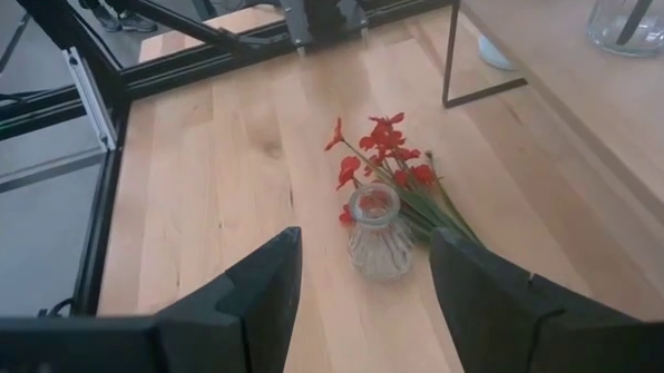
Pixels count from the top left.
the point at (647, 221) or the point at (545, 290) nearer camera	point at (545, 290)
the point at (349, 12) distance from viewpoint (millimeters)	564
the point at (365, 292) depth from viewpoint (millimeters)	341
the point at (254, 362) z distance from camera (millimeters)	61
more remote of the point at (406, 163) and the point at (363, 241)	point at (406, 163)
